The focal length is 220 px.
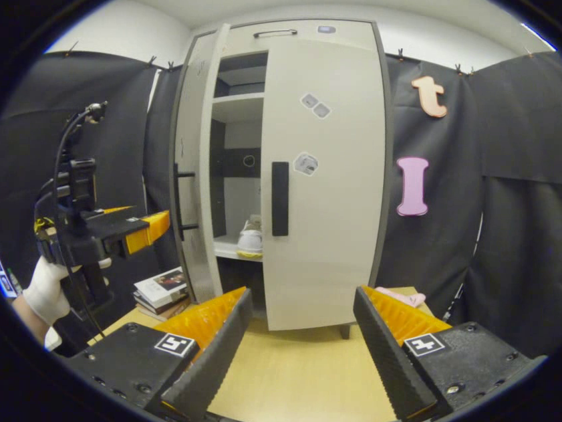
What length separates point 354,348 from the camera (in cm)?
49.5

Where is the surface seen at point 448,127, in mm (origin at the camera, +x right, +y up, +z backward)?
(847, 492, -769)

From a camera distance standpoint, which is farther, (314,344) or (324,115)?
(314,344)

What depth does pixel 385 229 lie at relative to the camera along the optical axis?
0.444 meters

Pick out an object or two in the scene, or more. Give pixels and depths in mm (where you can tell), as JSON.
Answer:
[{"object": "pale shoe cabinet", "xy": [297, 33]}, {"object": "wooden table", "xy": [297, 377]}, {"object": "white shoe", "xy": [250, 239], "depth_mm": 520}, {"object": "pink cloth", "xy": [408, 300]}]

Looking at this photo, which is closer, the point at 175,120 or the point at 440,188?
the point at 175,120

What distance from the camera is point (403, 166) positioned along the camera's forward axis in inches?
35.17

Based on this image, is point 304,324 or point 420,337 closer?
point 420,337

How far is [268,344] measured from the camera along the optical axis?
0.537m

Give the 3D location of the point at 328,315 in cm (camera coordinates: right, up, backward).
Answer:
(12.0, -31.8, -49.7)

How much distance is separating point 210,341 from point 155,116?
1310 mm

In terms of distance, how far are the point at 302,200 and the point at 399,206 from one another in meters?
0.727

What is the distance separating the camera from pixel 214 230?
2.414 ft

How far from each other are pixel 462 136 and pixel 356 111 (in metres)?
0.889

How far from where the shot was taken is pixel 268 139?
16.09 inches

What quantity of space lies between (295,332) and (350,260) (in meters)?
0.367

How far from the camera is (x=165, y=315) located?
574 millimetres

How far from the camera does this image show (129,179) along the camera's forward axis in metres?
0.919
